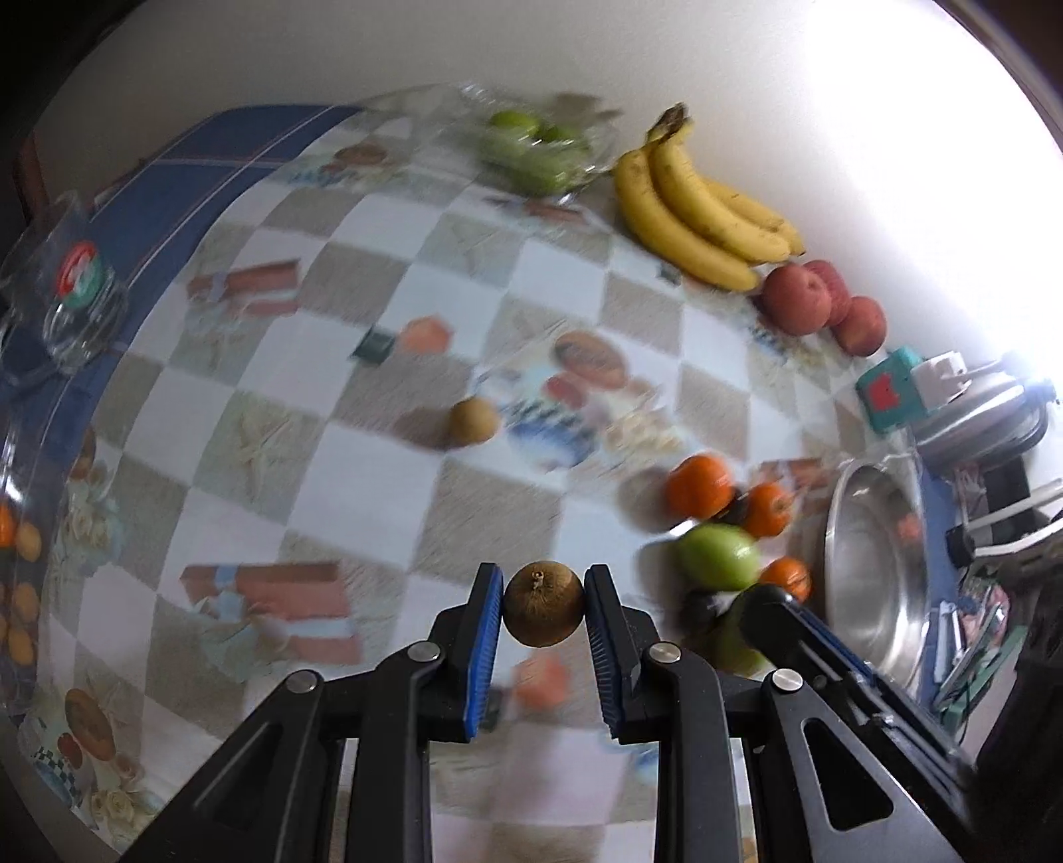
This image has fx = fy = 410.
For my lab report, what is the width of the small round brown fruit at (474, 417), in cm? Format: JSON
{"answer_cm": 2.6}

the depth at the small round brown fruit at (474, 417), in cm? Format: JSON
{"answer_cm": 19.9}

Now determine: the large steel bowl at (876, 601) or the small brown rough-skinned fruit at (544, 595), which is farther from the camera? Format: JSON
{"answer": "large steel bowl"}

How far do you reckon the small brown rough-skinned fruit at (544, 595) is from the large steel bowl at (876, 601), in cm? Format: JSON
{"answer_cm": 38.6}

